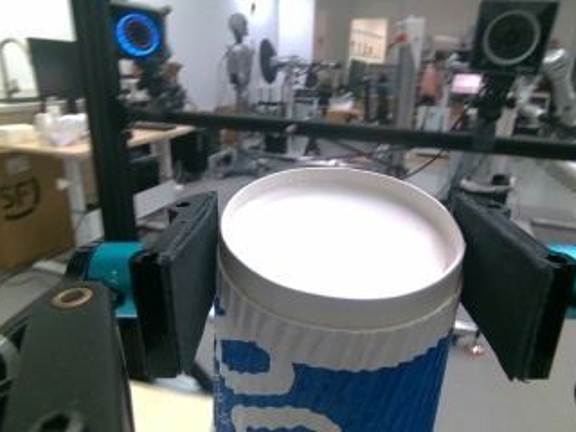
How far back from the lens is the cup at (332, 359)?
Answer:
7.0 cm
How far back from the lens is the spot at pixel (126, 53)?
Answer:
98.4 cm
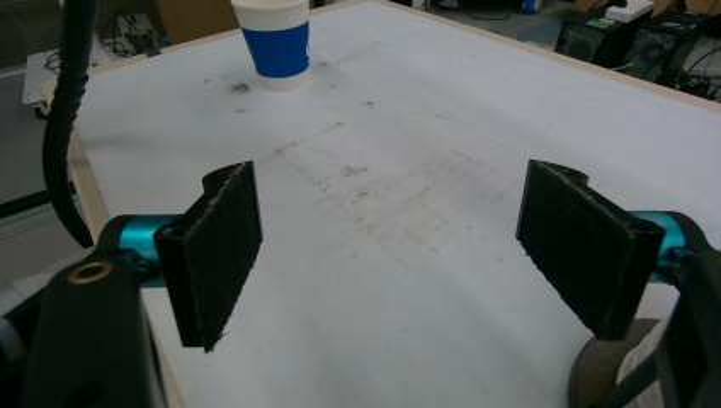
How far back from the lens is the single cup at (278, 43)?
Answer:
38.2 cm
How far back from the lens is the spot at pixel (679, 318)?
Answer:
7.0 cm
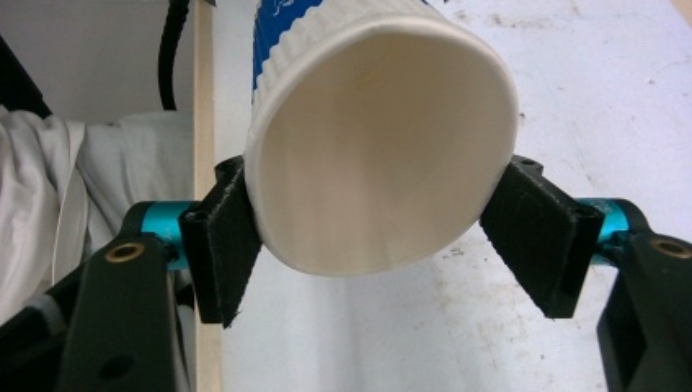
How far back from the lens is the spot at pixel (144, 169)?
Answer:
35.4 cm
How far back from the lens is the spot at pixel (384, 348)?
Answer:
21.9 cm
